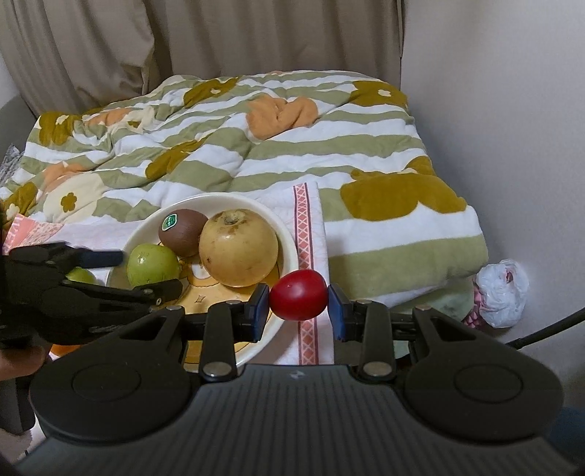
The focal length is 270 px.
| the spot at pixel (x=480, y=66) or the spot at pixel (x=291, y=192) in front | The spot at pixel (x=291, y=192) |
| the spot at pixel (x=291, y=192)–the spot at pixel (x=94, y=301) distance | 10.4 inches |
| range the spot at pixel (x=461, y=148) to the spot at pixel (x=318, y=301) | 31.6 inches |
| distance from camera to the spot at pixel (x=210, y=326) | 3.2 inches |
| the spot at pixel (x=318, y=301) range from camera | 5.4 inches |
